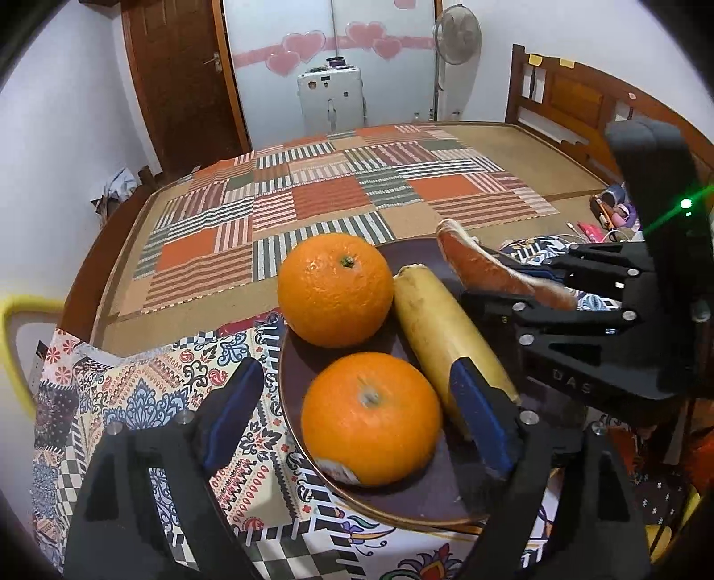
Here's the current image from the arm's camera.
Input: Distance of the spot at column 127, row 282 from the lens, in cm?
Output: 53
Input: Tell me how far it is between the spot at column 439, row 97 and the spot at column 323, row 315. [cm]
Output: 207
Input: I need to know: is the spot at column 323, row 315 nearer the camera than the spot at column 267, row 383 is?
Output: yes
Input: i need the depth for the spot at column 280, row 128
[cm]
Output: 163
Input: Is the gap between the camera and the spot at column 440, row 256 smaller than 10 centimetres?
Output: no
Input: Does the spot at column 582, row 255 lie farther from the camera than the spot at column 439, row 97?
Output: no
